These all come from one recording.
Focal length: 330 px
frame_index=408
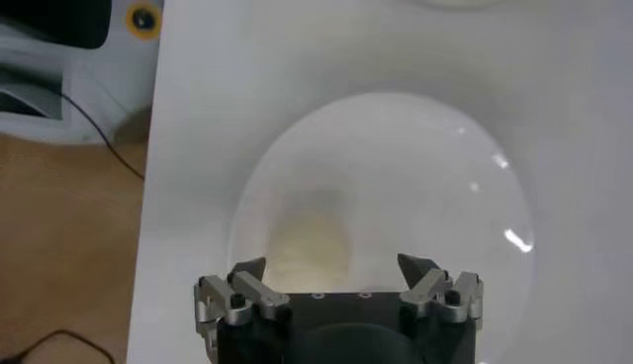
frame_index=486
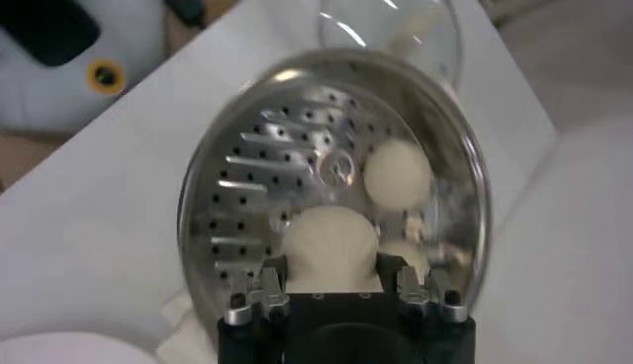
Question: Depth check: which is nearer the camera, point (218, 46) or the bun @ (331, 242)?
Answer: the bun @ (331, 242)

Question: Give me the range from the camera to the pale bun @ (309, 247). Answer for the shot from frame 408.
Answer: about 31.6cm

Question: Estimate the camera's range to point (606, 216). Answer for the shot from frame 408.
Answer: about 38.5cm

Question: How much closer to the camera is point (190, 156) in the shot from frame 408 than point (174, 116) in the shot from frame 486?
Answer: 11.5cm

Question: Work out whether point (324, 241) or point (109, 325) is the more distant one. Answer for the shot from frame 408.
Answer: point (109, 325)

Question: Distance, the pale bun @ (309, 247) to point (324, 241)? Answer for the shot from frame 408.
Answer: about 1.7cm

